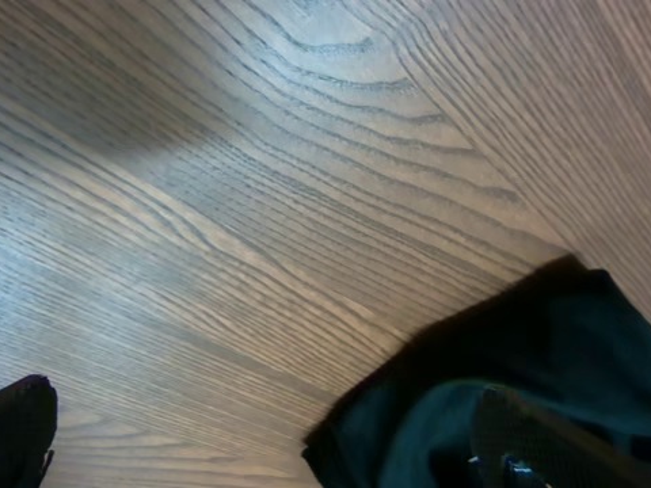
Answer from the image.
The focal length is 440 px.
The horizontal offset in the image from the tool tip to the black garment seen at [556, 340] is 210 mm to the right.
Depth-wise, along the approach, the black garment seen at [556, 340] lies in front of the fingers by 185 mm.
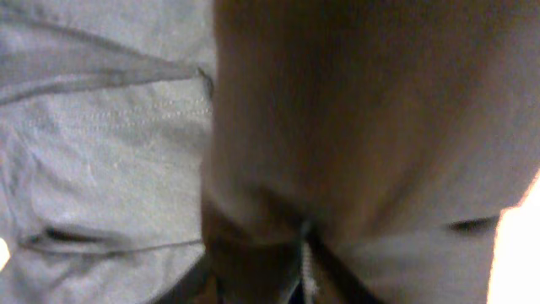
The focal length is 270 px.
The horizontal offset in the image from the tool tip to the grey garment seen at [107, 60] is 87 mm to the left.
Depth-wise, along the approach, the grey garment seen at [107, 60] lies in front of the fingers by 81 mm.
